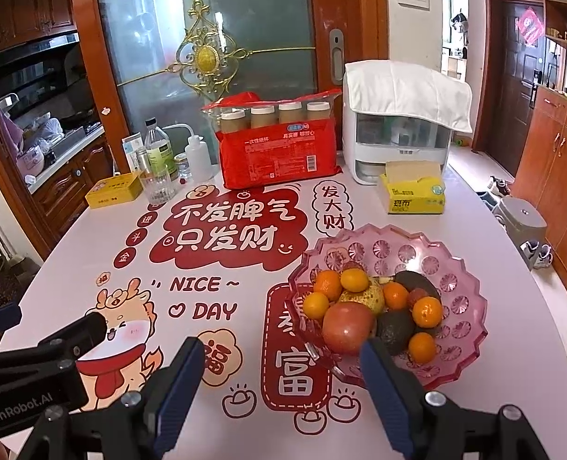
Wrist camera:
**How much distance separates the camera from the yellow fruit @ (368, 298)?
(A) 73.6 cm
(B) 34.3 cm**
(B) 34.3 cm

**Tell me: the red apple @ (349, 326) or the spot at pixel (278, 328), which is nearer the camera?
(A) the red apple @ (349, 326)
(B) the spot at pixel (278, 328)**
(A) the red apple @ (349, 326)

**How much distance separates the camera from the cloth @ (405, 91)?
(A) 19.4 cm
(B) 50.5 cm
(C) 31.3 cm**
(B) 50.5 cm

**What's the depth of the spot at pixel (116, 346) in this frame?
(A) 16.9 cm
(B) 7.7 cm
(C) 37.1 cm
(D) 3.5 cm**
(C) 37.1 cm

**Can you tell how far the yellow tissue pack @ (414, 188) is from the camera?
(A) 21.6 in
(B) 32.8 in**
(A) 21.6 in

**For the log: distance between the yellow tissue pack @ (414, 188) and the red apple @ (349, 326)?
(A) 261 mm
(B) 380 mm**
(B) 380 mm

